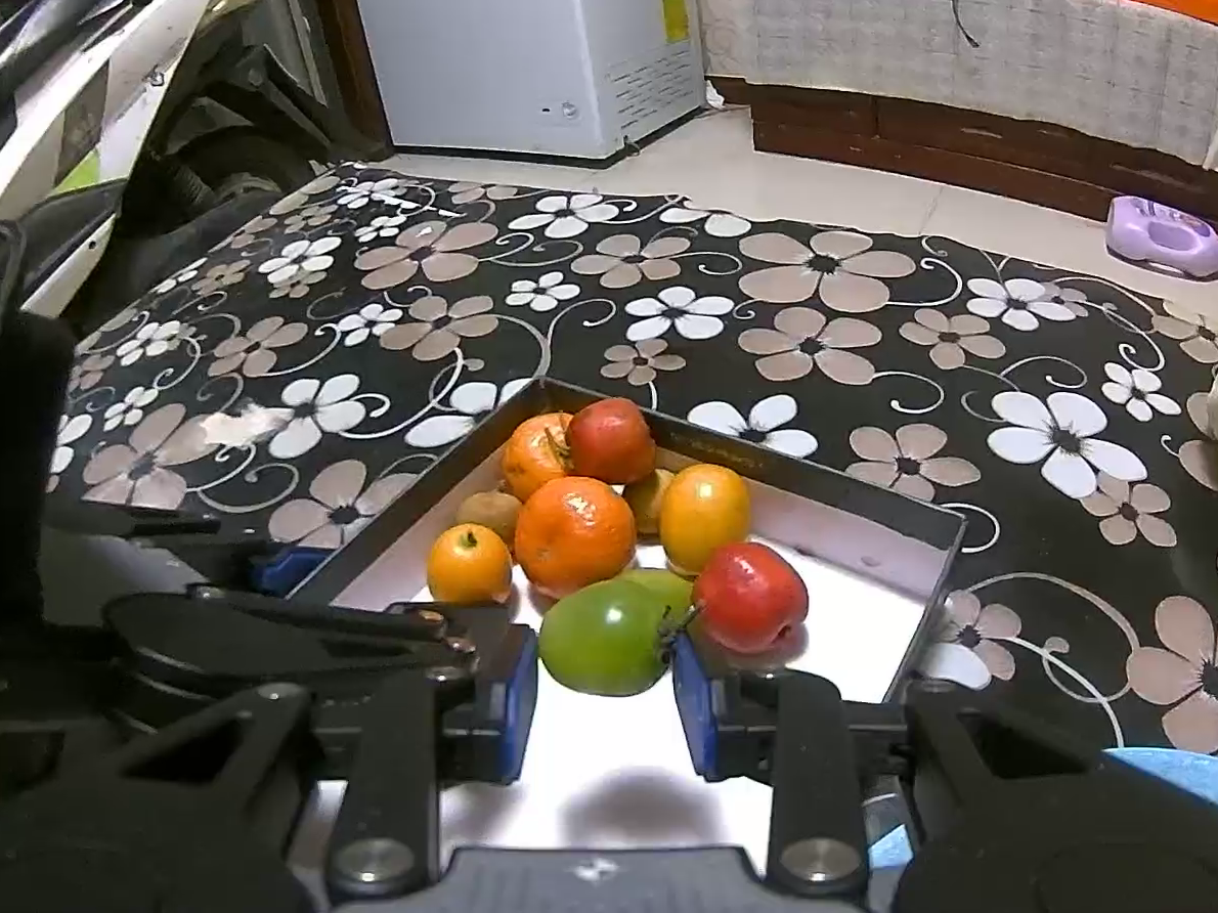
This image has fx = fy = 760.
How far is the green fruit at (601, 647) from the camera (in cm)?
14.8
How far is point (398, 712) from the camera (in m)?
0.081
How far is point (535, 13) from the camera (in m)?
1.599
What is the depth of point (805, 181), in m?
1.618
